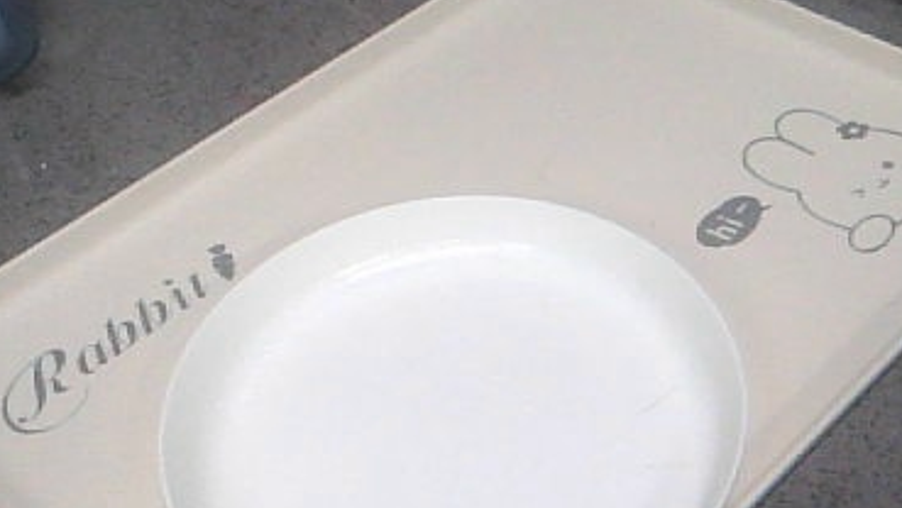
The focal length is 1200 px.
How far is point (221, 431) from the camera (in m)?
0.390
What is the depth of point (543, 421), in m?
0.389
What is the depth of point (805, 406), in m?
0.389
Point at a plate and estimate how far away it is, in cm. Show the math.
Pixel: (468, 401)
Opposite edges: (162, 429), (744, 429)
Apparent size = 744 - 162 = 582 px
Physical size ~ 18.2 cm
Depth = focal length * physical size / apparent size = 1200 * 18.2 / 582 = 37.5 cm
